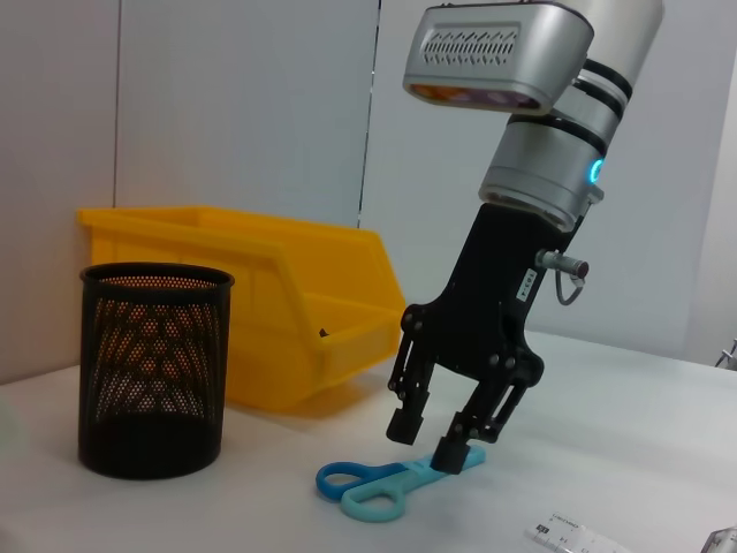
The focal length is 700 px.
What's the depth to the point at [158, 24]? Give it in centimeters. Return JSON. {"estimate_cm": 57.0}
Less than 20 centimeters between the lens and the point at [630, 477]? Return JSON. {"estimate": false}
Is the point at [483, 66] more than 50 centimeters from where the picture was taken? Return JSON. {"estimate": false}
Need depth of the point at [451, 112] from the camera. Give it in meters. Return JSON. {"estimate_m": 0.850}
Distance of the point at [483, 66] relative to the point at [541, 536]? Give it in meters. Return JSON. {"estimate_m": 0.208}
